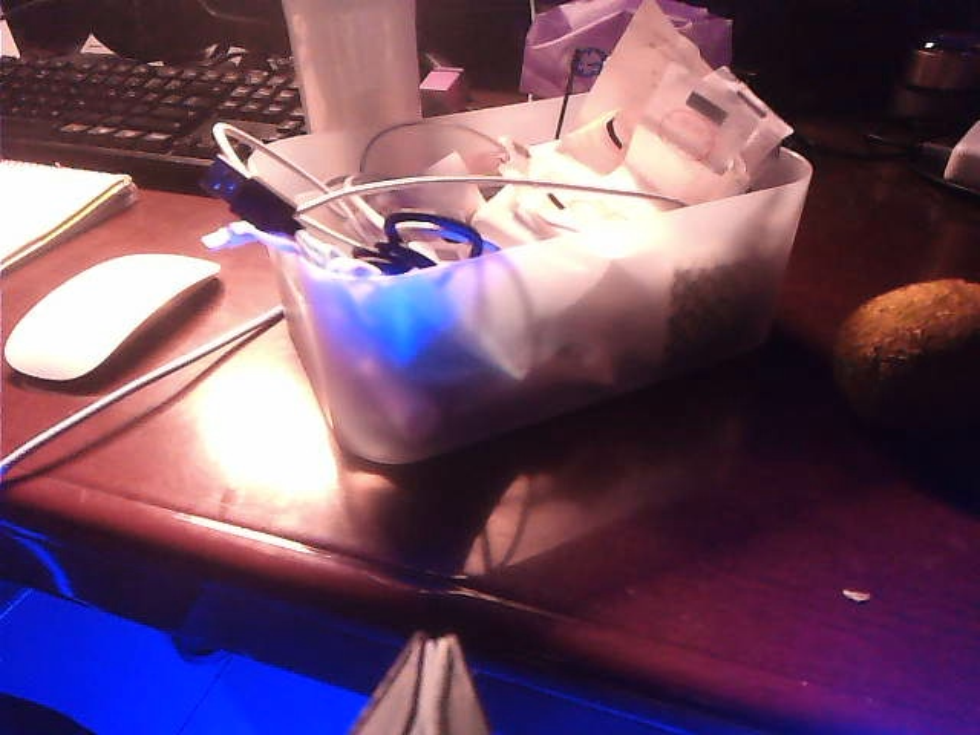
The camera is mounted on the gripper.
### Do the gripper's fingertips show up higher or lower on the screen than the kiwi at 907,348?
Lower.

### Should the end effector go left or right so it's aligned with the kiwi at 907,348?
Right.

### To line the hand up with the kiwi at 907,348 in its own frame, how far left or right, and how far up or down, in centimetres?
15.8 cm right, 4.0 cm down.

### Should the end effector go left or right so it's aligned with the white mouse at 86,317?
Left.

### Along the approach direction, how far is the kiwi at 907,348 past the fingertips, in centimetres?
Roughly 16.8 cm.

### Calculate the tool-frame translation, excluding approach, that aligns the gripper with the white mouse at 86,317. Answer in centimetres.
19.5 cm left, 6.3 cm down.

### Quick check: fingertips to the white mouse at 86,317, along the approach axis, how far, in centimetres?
Roughly 24.2 cm.

